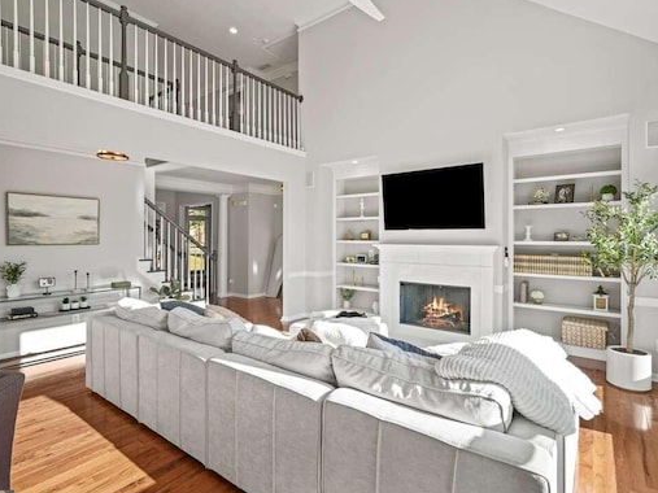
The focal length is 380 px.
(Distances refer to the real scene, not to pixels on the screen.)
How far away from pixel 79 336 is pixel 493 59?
20.2 ft

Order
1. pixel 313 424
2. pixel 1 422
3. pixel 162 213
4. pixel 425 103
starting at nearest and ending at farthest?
1. pixel 1 422
2. pixel 313 424
3. pixel 425 103
4. pixel 162 213

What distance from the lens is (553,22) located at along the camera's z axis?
3.94 m

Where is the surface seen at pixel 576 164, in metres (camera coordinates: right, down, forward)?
(2.81, -0.93, 4.14)

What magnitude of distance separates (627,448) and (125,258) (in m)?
6.09

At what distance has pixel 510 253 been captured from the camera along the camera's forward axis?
442 cm

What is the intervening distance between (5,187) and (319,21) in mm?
4986

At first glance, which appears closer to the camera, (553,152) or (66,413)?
(66,413)

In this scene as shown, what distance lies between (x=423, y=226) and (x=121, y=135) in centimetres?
364

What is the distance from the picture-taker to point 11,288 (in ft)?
15.0

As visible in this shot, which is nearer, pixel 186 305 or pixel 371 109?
pixel 186 305

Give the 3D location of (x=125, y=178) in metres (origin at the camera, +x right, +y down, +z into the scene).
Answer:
(-2.98, -1.00, 5.71)

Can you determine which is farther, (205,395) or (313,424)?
(205,395)

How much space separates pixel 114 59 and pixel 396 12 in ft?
14.1

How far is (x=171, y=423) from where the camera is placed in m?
2.49

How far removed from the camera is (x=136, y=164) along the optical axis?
5753mm

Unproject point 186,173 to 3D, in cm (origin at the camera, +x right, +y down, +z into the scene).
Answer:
(-261, -135, 709)

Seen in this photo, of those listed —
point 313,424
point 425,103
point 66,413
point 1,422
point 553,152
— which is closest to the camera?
point 1,422

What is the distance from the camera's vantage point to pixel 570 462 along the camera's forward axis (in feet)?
5.56

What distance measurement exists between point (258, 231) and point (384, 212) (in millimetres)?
4182

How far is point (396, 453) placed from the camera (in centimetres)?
141

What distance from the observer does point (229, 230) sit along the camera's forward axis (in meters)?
9.02

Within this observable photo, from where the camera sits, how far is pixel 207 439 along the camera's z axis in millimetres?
2219
